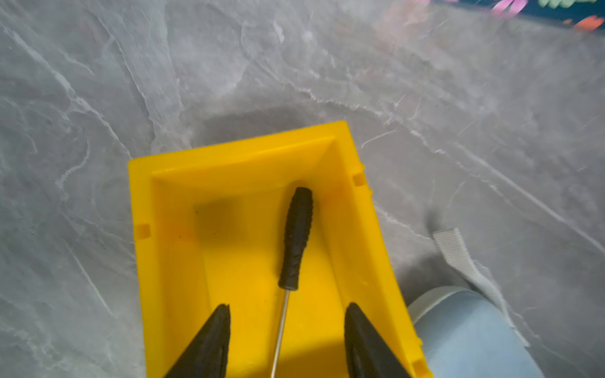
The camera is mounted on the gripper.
Q1. How distant is the surface at (x=491, y=111) from the surface at (x=298, y=69)?
A1. 21.4 centimetres

Q2. How far is the surface at (x=559, y=360) away from the surface at (x=92, y=268)?
A2. 37.8 centimetres

Q3. Distance of the surface at (x=232, y=162) from the lens?
A3. 12.4 centimetres

Q4. At what distance from the camera does the surface at (x=491, y=111) appear?
A4. 26.1 centimetres

Q5. How far from the surface at (x=46, y=312) is the surface at (x=324, y=293)?
A5. 19.6 centimetres

